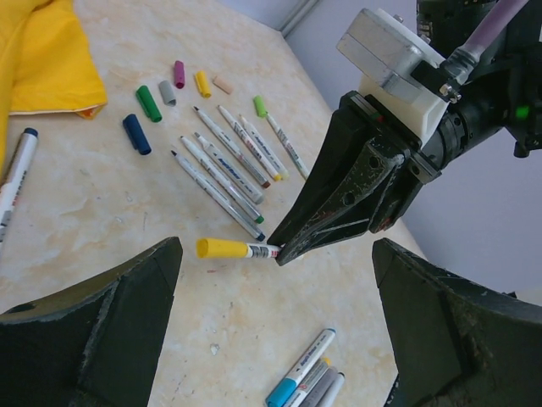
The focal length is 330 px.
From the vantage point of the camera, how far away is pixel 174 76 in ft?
1.361

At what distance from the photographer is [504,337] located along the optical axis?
0.204 feet

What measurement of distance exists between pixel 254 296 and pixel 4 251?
20.2 centimetres

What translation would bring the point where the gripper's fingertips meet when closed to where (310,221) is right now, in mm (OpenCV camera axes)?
(24, -6, 90)

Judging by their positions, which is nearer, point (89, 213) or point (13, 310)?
point (13, 310)

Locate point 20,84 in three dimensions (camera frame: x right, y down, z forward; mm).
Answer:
(-194, -91, 250)

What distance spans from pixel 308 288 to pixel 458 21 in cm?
29.3

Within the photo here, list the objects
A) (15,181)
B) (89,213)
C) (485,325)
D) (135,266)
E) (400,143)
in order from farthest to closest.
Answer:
1. (89,213)
2. (15,181)
3. (400,143)
4. (135,266)
5. (485,325)

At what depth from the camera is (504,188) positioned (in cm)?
67.8

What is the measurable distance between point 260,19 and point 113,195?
0.696 metres

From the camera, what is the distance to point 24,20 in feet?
0.889

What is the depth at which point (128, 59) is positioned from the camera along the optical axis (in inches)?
14.72

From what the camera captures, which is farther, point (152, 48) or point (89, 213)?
point (152, 48)

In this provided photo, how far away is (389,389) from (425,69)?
384mm

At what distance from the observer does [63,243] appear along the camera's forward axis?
0.227 m

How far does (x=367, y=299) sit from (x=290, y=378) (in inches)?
8.38

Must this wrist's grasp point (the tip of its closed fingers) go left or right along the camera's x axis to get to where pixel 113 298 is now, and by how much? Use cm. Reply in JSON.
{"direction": "left", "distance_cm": 4.5}

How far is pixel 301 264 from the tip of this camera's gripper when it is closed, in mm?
262

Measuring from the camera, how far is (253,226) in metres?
0.365

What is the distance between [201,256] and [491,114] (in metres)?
0.232

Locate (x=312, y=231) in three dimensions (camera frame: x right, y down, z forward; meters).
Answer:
(0.028, 0.020, 0.243)

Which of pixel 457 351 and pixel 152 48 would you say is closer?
pixel 457 351

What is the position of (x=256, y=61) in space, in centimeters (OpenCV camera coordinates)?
(-3.7, -27.2, 63.0)

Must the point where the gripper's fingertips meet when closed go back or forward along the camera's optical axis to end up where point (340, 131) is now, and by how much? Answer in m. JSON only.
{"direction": "forward", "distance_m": 0.064}

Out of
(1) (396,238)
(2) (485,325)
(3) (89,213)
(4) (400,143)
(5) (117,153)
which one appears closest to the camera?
(2) (485,325)

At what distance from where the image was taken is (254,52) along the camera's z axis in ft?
2.127

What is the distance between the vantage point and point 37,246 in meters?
0.216
